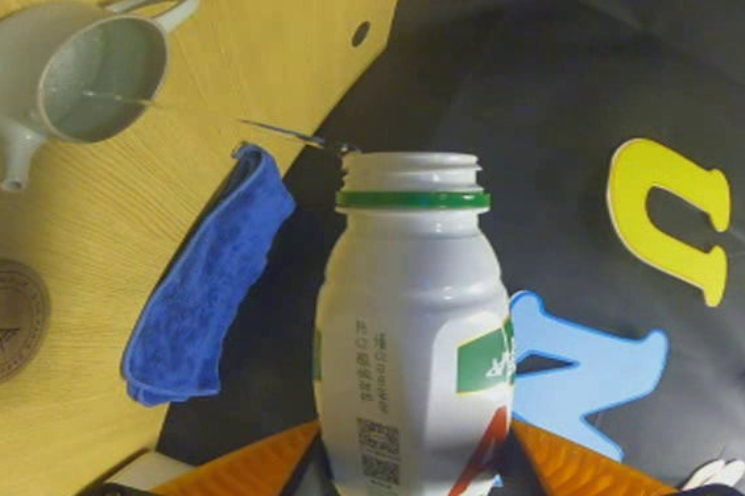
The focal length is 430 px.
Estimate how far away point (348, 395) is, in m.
0.109
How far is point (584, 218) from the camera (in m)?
0.569
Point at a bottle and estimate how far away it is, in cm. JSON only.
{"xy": [412, 305], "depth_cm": 9.6}
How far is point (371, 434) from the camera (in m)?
0.110
